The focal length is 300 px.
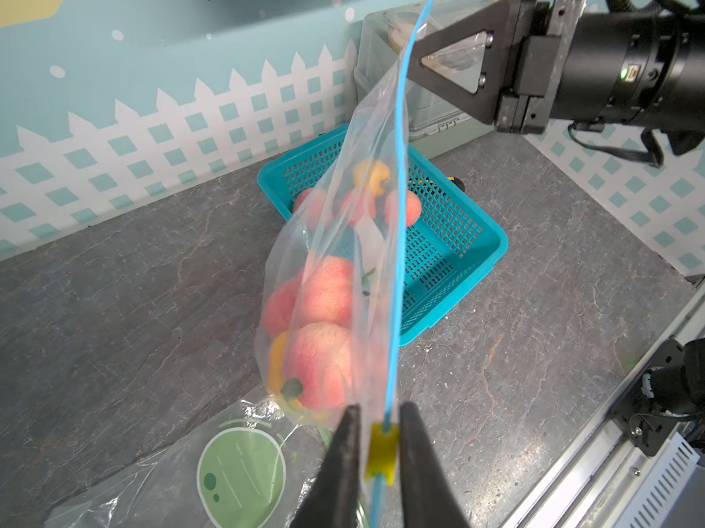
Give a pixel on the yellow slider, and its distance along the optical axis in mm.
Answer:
(382,452), 81 mm

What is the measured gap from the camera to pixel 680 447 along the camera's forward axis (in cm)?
40.8

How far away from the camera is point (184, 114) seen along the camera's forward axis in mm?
547

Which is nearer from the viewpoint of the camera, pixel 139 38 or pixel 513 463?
pixel 513 463

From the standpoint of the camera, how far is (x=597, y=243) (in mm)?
567

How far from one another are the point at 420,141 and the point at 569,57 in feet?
1.39

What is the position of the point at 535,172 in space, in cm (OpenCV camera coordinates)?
(42.9, -20.1, 65.2)

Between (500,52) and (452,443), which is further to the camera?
(452,443)

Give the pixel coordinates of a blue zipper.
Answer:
[401,137]

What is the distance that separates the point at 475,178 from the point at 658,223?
405mm

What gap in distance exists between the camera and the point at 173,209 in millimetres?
584

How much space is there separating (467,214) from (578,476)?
1.273ft

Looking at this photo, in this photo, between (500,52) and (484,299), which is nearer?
(500,52)

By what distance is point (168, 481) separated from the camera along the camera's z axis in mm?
397

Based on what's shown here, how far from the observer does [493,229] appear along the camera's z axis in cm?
45.4

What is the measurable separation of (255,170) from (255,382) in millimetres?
397

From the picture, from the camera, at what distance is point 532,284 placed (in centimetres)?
52.5

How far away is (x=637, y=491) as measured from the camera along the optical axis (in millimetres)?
385

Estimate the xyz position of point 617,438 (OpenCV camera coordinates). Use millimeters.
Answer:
(396, 244, 415)
